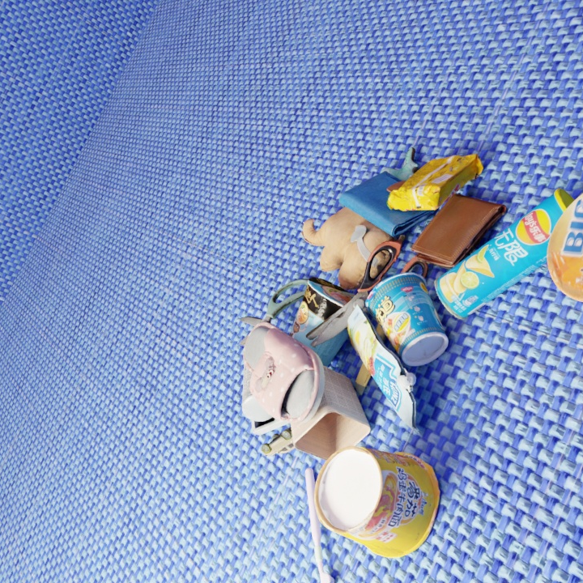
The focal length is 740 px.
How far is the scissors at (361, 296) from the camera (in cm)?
112.7
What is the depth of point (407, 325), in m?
1.013
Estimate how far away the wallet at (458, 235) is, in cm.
109.2
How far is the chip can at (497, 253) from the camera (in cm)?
98.7
